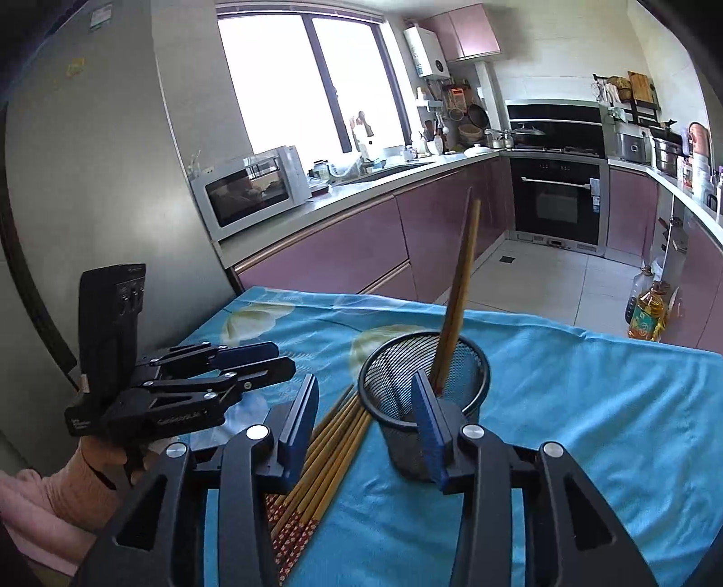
Which is nearer to us in this shot, the spot at (x=475, y=307) or the spot at (x=381, y=380)? Use a full sentence. -> Between the spot at (x=381, y=380) and the spot at (x=475, y=307), the nearer to the camera turns out to be the spot at (x=381, y=380).
What's farther from the viewpoint: the spot at (x=454, y=123) or the spot at (x=484, y=339)? Use a full sentence. -> Of the spot at (x=454, y=123) and the spot at (x=484, y=339), the more distant from the viewpoint is the spot at (x=454, y=123).
Estimate depth: the spot at (x=152, y=155). Answer in centimeters. Use a full sentence. -> The picture puts the spot at (x=152, y=155) at a depth of 41.2 centimetres.
Which is nearer in depth, the spot at (x=541, y=280) or the spot at (x=364, y=427)? Use a full sentence. -> When the spot at (x=541, y=280) and the spot at (x=364, y=427) are compared by distance to the camera, the closer is the spot at (x=364, y=427).
Distance of the spot at (x=475, y=307) relative to the spot at (x=541, y=280)? Answer in centimeters. Use a full sentence. -> The actual distance between the spot at (x=541, y=280) and the spot at (x=475, y=307) is close to 56.5 centimetres.
